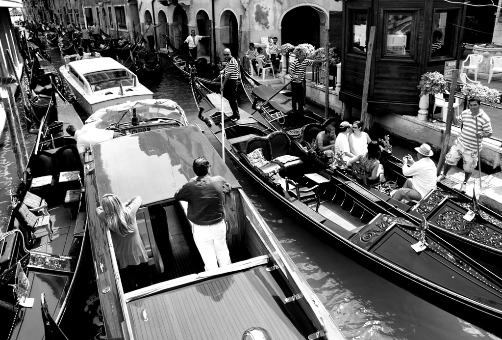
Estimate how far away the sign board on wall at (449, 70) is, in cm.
656.2
